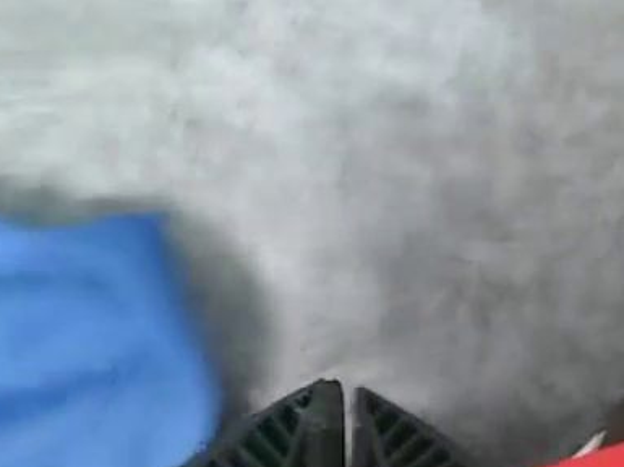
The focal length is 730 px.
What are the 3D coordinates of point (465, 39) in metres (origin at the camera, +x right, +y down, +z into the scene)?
(0.027, -0.034, 0.130)

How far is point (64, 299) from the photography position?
0.454ft

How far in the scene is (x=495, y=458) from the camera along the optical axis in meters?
0.145

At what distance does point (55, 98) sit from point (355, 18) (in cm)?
5.4

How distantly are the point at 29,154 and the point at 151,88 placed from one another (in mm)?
25

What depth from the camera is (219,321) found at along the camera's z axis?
142mm

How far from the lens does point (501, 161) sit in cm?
13.3

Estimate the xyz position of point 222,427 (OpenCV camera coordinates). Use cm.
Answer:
(-1.8, 3.9, 14.6)

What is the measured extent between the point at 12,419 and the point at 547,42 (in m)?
0.121

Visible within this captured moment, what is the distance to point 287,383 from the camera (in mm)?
144

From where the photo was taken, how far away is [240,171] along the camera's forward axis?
0.136m

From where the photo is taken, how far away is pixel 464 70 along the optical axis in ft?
0.429

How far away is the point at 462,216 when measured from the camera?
13.6 cm

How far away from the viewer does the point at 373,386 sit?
14.3 centimetres

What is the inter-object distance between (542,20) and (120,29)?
0.073 metres

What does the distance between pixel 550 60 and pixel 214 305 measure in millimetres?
77

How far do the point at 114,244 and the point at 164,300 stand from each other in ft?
0.043

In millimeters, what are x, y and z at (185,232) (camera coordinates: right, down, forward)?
(-23, 0, 139)
